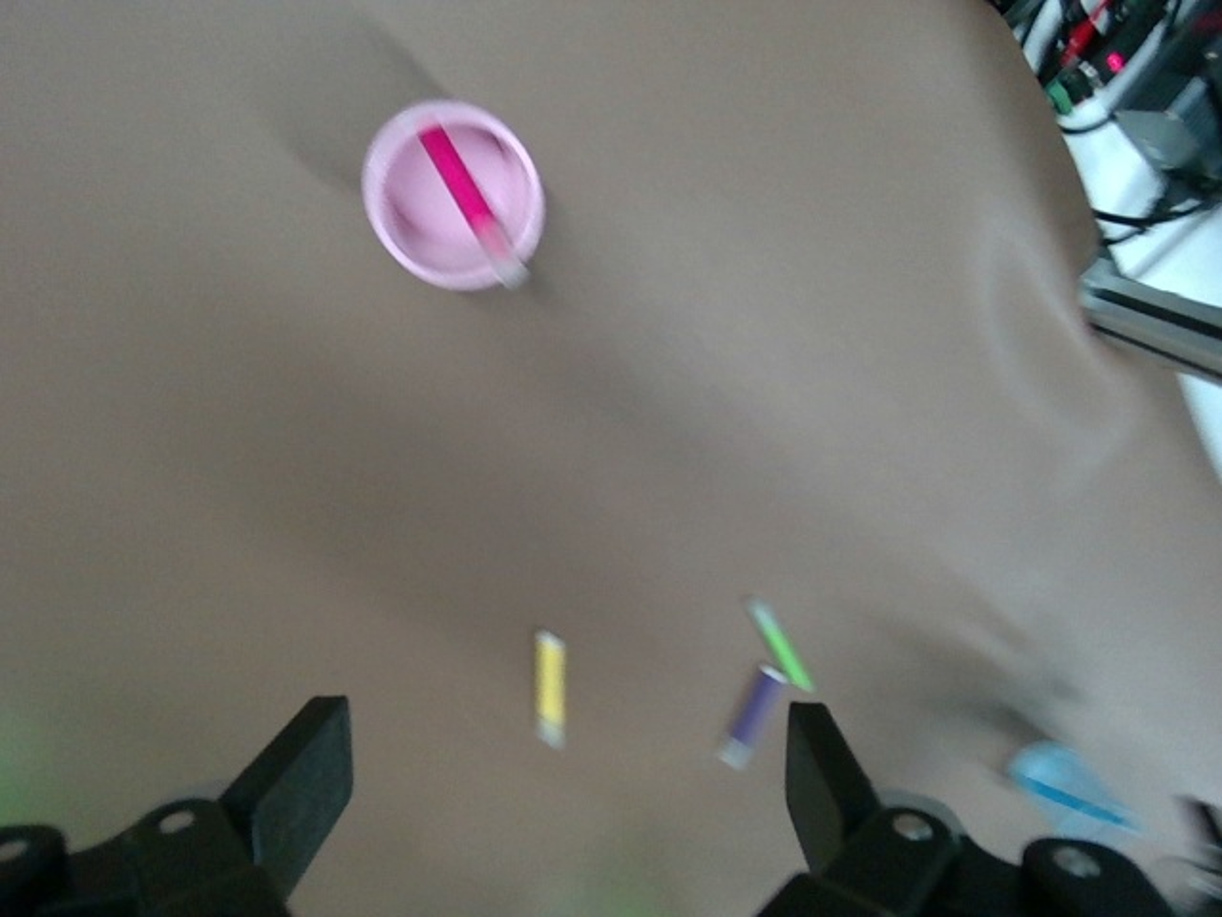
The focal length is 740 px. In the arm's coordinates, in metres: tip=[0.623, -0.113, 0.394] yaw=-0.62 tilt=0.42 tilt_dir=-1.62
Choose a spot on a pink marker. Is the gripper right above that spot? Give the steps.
Pink marker: pixel (472, 205)
Going straight down, the gripper lands at: (463, 320)
Error right in the picture: about 0.009 m
Error up in the picture: about 0.084 m
Picture right, in the arm's axes = (cos(yaw), sin(yaw)) = (cos(-0.62), sin(-0.62)) = (0.814, -0.581)
Picture up, in the arm's axes = (-sin(yaw), cos(yaw)) = (0.581, 0.814)
Move = error right * picture right + error up * picture up = 0.009 * (0.814, -0.581) + 0.084 * (0.581, 0.814) = (0.056, 0.063) m
New position = tip + move = (0.623, -0.113) + (0.056, 0.063) = (0.679, -0.050) m
Length of the move = sqrt(0.056^2 + 0.063^2) = 0.084 m
Lined up (within 0.02 m)? 0.084 >= 0.02, so no
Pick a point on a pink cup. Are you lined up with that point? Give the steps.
Pink cup: pixel (417, 220)
Going straight down, the gripper lands at: (463, 320)
Error right in the picture: about -0.024 m
Error up in the picture: about 0.069 m
Picture right, in the arm's axes = (cos(yaw), sin(yaw)) = (cos(-0.62), sin(-0.62)) = (0.814, -0.581)
Picture up, in the arm's axes = (-sin(yaw), cos(yaw)) = (0.581, 0.814)
Move = error right * picture right + error up * picture up = -0.024 * (0.814, -0.581) + 0.069 * (0.581, 0.814) = (0.021, 0.070) m
New position = tip + move = (0.623, -0.113) + (0.021, 0.070) = (0.644, -0.043) m
Length of the move = sqrt(0.021^2 + 0.070^2) = 0.073 m
Lined up (within 0.02 m)? 0.073 >= 0.02, so no
